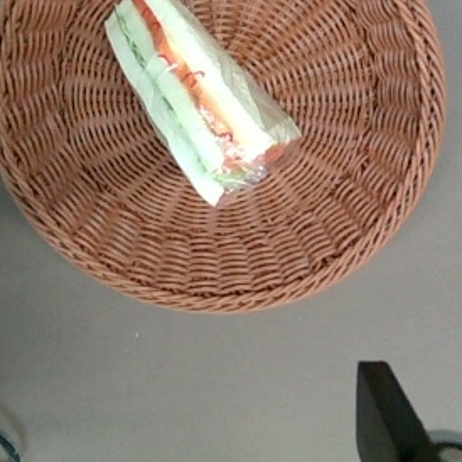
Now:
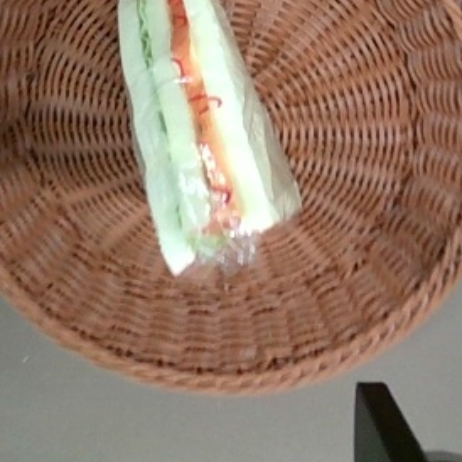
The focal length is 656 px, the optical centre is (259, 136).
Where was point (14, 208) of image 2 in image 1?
[86, 214]
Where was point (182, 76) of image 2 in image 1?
[170, 65]
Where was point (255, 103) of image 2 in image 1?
[233, 67]
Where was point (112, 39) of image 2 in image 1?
[111, 59]
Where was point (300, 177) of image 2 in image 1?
[292, 112]
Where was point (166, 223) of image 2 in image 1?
[194, 172]
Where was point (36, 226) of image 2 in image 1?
[107, 223]
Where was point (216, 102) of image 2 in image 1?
[200, 74]
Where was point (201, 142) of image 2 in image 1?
[199, 106]
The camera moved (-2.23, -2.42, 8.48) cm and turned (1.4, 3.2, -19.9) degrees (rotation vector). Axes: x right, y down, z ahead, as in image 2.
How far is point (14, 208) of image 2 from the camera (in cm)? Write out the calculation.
Same point in image 1: (86, 214)
Lens distortion: small
With the camera's turn undone = (86, 214) rotated by (-1.4, -3.2, 19.9) degrees = (27, 160)
Shift in y = 160 − 208 = -48 px
Pixels from centre = 160 − 136 = 24 px
Depth = (focal length × move down − pixels from centre × move ahead) / shift = (656 × (-2.42) − 24 × 8.48) / (-48) = (-1587.52 − 203.52) / (-48) = -1791.04 / (-48) = 37.3 cm
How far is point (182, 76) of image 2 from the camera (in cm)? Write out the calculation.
Same point in image 1: (170, 65)
Lens distortion: small
With the camera's turn undone = (170, 65) rotated by (-1.4, -3.2, 19.9) degrees = (160, 48)
Shift in y = 48 − 76 = -28 px
Pixels from centre = 48 − 136 = -88 px
Depth = (focal length × move down − pixels from centre × move ahead) / shift = (656 × (-2.42) − (-88) × 8.48) / (-28) = (-1587.52 − (-746.24)) / (-28) = -841.28 / (-28) = 30.0 cm
